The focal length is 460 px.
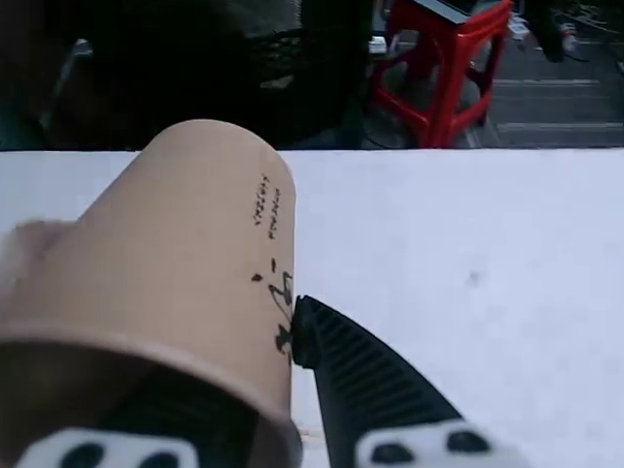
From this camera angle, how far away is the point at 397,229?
0.438 metres

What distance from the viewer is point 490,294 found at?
0.404 m

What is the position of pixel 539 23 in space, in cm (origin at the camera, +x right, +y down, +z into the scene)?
(83.7, -77.5, 168.9)

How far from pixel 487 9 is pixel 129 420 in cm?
132.1

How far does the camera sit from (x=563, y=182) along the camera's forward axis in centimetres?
46.9

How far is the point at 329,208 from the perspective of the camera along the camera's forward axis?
44.9 centimetres

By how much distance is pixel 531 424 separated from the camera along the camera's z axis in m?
0.350

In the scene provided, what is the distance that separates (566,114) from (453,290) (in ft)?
4.496

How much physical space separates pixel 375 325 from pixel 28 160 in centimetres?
37.5

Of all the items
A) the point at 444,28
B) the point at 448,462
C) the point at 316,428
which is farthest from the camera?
the point at 444,28

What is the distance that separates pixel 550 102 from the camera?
152.0 centimetres

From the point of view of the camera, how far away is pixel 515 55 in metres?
1.636

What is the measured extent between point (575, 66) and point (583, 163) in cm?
140.2

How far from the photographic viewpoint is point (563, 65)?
1617mm

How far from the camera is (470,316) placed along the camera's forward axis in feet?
1.291

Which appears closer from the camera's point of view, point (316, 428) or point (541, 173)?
point (316, 428)

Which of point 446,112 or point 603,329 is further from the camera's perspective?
point 446,112

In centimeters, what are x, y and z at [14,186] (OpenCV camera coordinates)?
(-28.4, -4.6, 45.4)

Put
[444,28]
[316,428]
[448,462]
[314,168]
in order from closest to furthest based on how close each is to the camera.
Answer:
[448,462]
[316,428]
[314,168]
[444,28]

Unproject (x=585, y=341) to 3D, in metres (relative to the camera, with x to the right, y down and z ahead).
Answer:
(0.226, 0.089, 0.383)

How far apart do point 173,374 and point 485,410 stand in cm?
32.2

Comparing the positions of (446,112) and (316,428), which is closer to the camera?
(316,428)

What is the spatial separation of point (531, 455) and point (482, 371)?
0.065 m
